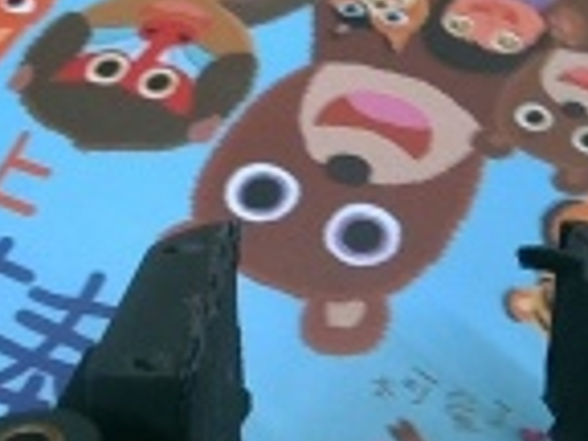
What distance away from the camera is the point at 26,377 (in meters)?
0.129

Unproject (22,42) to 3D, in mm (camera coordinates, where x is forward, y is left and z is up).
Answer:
(170, 51, 33)

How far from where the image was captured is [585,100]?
5.73 inches

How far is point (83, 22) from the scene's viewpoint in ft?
0.563

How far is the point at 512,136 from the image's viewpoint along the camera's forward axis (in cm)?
14.3

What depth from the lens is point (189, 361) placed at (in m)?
0.072

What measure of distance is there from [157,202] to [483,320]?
5.5cm

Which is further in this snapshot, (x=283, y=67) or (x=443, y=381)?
(x=283, y=67)

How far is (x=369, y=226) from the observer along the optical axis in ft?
0.448

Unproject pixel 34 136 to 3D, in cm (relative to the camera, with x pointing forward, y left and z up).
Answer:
(15.6, 4.5, 1.4)

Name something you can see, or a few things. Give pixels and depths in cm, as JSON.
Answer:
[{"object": "animal picture book", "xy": [340, 161], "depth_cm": 14.5}]

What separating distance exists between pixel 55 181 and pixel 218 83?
0.108 ft

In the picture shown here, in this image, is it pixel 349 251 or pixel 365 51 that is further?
pixel 365 51

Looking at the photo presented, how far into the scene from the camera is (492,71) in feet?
0.498

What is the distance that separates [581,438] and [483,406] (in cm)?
3.1

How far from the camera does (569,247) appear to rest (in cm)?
9.1
